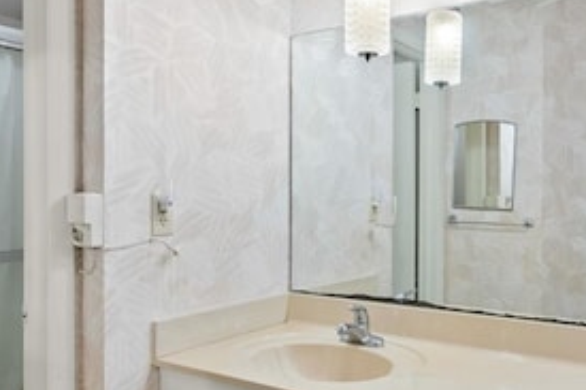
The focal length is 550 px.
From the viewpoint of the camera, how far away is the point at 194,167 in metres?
1.66

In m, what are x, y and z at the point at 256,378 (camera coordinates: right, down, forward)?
(-0.07, 0.43, 1.33)

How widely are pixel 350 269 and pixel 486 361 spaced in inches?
23.7

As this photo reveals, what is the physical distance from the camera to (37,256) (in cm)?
149

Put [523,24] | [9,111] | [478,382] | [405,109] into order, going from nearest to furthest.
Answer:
1. [478,382]
2. [523,24]
3. [405,109]
4. [9,111]

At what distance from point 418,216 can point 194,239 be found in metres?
0.67

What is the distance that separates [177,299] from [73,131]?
52 cm

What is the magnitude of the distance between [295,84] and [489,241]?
0.86 metres

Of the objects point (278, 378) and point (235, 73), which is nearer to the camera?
point (278, 378)

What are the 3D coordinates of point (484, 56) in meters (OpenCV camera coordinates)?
(0.57, -0.40, 1.54)

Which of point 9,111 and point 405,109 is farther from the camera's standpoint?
point 9,111

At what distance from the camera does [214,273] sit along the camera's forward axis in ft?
5.61

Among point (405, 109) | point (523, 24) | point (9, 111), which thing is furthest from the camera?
point (9, 111)

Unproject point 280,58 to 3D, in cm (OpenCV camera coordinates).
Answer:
(-2, -47, 192)

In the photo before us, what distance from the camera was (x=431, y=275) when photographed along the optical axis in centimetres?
165

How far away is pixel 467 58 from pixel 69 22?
1.06 meters

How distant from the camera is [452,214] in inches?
64.4

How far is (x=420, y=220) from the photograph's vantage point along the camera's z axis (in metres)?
1.70

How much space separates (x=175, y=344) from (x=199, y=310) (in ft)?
0.38

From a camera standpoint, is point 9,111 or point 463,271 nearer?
point 463,271

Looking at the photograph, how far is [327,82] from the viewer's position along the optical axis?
1.92m

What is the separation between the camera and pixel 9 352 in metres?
2.70

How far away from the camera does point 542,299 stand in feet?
4.65
